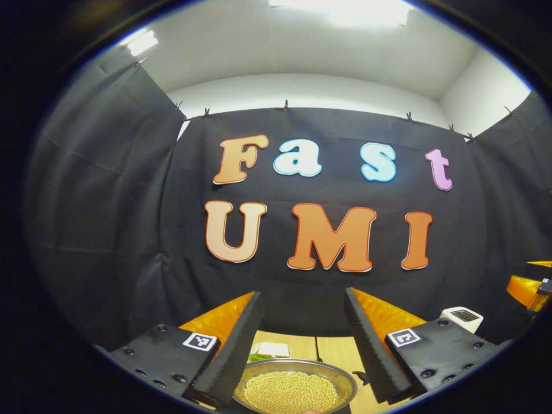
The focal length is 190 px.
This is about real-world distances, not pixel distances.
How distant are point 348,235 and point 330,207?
0.531 feet

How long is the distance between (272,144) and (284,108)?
0.42m

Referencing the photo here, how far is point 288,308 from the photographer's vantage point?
71.2 cm

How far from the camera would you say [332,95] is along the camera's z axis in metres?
1.78

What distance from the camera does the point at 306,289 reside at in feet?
2.36

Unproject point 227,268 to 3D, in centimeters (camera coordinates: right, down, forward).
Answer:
(-23.7, 33.2, 82.1)

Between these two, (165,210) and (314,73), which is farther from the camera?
(314,73)

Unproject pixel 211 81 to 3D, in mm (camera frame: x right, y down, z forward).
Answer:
(-1274, -2599, 2454)

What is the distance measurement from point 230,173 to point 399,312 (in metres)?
1.01

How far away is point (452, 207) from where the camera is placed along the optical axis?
62.6 cm

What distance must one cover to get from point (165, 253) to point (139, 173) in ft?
1.72

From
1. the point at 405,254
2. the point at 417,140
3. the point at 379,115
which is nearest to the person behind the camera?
the point at 405,254

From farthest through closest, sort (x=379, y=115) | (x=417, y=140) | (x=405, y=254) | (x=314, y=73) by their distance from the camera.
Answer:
(x=314, y=73)
(x=379, y=115)
(x=417, y=140)
(x=405, y=254)

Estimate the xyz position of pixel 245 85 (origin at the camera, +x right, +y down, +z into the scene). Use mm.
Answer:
(-527, -2078, 2175)

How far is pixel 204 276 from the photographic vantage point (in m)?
0.84

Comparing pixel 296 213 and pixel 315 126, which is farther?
pixel 315 126

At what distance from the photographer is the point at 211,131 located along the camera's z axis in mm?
1203

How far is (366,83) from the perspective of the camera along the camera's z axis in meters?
1.80

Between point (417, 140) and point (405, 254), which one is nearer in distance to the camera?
point (405, 254)

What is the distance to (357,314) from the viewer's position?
92 mm

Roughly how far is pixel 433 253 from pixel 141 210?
1.50 metres

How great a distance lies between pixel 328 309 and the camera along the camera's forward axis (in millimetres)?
671

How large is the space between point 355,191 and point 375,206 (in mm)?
126
